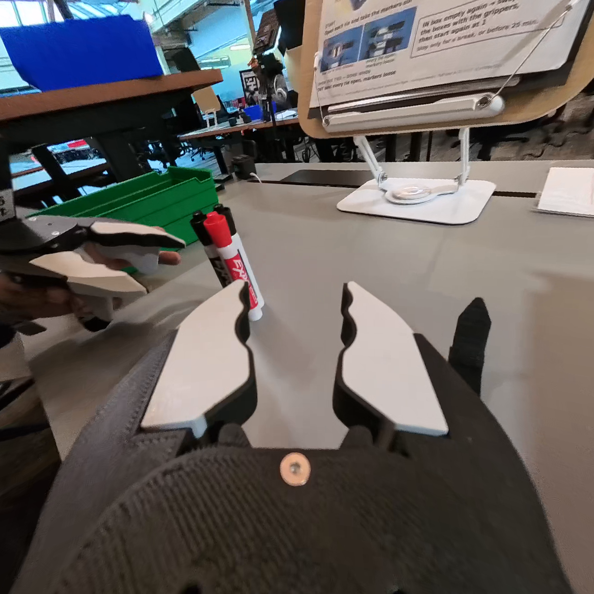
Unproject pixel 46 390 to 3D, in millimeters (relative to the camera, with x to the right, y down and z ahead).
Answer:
(-259, 97, 258)

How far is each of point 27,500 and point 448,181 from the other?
71.0 cm

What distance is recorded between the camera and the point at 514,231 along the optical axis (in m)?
0.313

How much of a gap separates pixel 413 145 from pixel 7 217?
213.0cm

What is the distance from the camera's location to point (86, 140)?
6.321 feet

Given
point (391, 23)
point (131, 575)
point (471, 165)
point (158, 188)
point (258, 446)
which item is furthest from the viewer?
point (158, 188)

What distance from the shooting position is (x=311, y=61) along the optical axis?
366 millimetres

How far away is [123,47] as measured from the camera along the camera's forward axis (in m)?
0.569

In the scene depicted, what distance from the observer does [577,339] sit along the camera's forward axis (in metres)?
0.193

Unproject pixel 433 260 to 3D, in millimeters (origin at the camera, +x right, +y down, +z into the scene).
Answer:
(164, -43, 299)

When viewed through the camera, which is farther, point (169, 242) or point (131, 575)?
point (169, 242)

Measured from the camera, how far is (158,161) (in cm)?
452.3

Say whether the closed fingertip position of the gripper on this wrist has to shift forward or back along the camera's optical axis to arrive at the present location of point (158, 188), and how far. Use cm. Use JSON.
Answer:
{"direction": "forward", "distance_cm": 41.6}

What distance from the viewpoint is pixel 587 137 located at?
7.766ft

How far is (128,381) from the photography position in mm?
72

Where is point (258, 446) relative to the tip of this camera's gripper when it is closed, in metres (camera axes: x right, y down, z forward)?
(-0.028, 0.114, 0.033)

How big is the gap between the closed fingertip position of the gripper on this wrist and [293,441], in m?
0.113

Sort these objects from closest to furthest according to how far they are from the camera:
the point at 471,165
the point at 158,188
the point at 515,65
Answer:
the point at 515,65, the point at 471,165, the point at 158,188

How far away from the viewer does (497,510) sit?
4.9cm

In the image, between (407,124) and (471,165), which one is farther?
(471,165)

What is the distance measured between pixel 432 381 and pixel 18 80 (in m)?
5.904

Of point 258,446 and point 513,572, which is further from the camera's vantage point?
point 258,446

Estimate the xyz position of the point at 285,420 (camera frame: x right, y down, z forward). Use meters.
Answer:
(-0.009, 0.093, 0.189)

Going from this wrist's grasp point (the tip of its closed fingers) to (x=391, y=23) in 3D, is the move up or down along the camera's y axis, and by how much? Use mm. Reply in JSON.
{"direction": "up", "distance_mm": 310}

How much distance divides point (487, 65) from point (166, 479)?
1.285 ft

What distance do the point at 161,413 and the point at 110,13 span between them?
7500 millimetres

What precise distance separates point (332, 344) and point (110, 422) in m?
0.191
